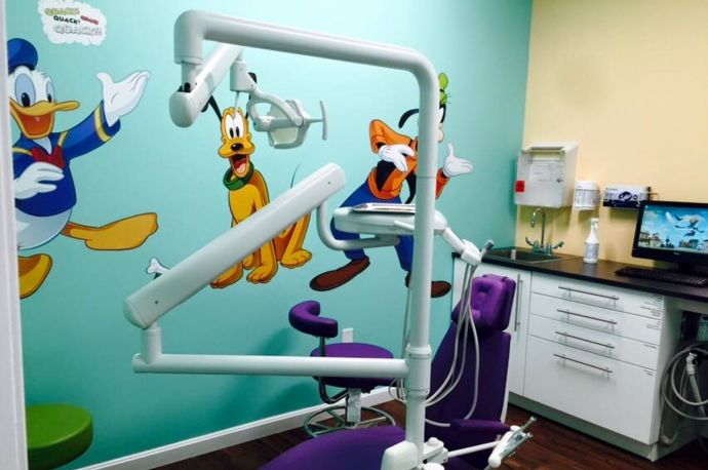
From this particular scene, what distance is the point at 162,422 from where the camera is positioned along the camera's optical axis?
102 inches

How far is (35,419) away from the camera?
1993 millimetres

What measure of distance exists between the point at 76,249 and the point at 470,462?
1768mm

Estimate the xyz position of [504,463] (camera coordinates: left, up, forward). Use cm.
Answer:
(-76, -115, 273)

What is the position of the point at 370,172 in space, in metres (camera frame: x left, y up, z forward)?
(-0.10, 0.36, 3.15)

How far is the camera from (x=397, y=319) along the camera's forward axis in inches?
134

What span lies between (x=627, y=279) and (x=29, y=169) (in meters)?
2.84

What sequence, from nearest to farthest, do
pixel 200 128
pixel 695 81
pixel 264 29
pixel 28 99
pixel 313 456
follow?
pixel 264 29 → pixel 313 456 → pixel 28 99 → pixel 200 128 → pixel 695 81

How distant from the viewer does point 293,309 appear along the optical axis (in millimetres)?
2664

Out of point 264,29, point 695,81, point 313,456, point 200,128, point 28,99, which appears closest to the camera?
point 264,29

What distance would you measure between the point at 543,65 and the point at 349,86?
5.21 ft

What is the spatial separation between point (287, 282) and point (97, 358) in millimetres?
976

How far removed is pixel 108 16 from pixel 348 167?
1378mm

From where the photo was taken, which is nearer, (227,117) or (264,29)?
(264,29)

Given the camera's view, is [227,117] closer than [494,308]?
No

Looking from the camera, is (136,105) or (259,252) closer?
(136,105)

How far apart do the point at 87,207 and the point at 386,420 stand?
194 cm

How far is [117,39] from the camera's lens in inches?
90.0

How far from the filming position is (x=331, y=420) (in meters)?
3.12

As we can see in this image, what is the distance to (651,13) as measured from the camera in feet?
10.4

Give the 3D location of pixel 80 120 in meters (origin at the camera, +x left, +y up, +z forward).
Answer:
(1.13, 0.47, 2.24)

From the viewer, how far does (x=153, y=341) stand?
3.34 ft

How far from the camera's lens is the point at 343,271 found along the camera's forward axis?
312cm
